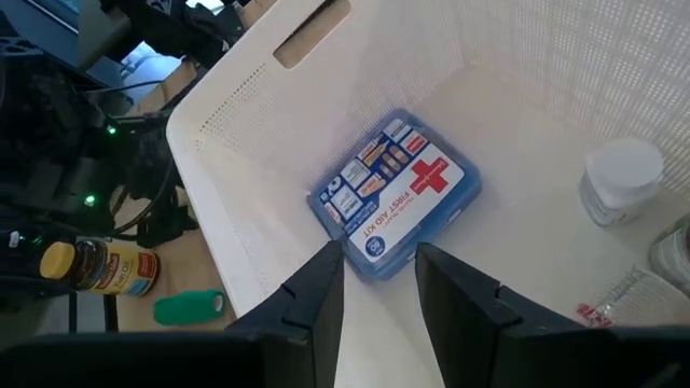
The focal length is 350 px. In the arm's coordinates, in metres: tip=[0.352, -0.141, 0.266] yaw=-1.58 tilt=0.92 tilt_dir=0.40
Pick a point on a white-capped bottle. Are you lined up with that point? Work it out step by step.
White-capped bottle: at (620, 183)
Where the gripper would land, going straight down: (495, 328)
Offset right in the image ≈ 0.109 m
Offset up in the image ≈ 0.087 m
Image right, in the arm's axes = (cos(yaw), sin(yaw)) = (cos(-1.58), sin(-1.58)) = (-0.009, -1.000)
Image up, in the arm's axes = (-sin(yaw), cos(yaw)) = (1.000, -0.009)
Move = offset right × image right + offset up × image up = 0.109 × (-0.009, -1.000) + 0.087 × (1.000, -0.009) = (0.086, -0.110) m
New position = tip + move = (0.352, -0.141) + (0.086, -0.110) = (0.438, -0.251) m
Length of the move = √(0.086² + (-0.110)²) = 0.140 m
Lined up (within 0.02 m)? 0.140 ≥ 0.02, so no
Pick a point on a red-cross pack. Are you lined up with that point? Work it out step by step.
Red-cross pack: at (394, 194)
Where the gripper would land, going straight down: (495, 328)
Offset right in the image ≈ -0.071 m
Offset up in the image ≈ 0.128 m
Image right, in the arm's axes = (cos(yaw), sin(yaw)) = (cos(-1.58), sin(-1.58)) = (-0.009, -1.000)
Image up, in the arm's axes = (-sin(yaw), cos(yaw)) = (1.000, -0.009)
Move = offset right × image right + offset up × image up = -0.071 × (-0.009, -1.000) + 0.128 × (1.000, -0.009) = (0.129, 0.070) m
New position = tip + move = (0.352, -0.141) + (0.129, 0.070) = (0.481, -0.071) m
Length of the move = √(0.129² + 0.070²) = 0.147 m
Lined up (within 0.02 m)? 0.147 ≥ 0.02, so no
